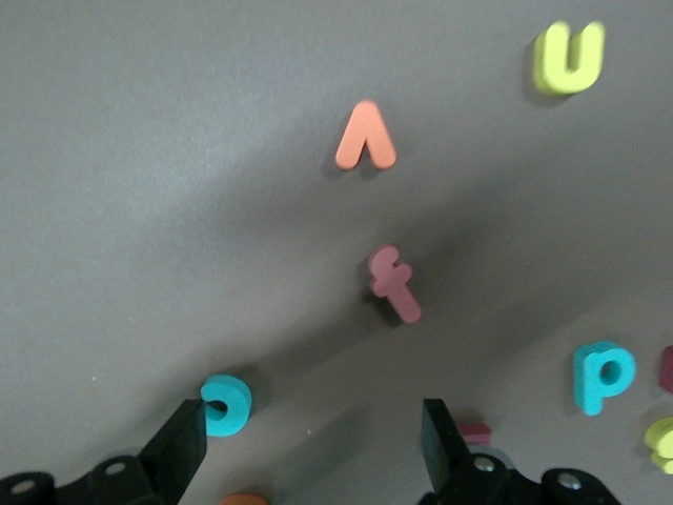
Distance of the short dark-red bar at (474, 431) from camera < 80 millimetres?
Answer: nope
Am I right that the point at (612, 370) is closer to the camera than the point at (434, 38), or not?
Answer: nope
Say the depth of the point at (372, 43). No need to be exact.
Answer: about 152 millimetres
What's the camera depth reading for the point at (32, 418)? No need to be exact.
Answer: about 166 millimetres
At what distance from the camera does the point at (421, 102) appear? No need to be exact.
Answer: about 158 millimetres
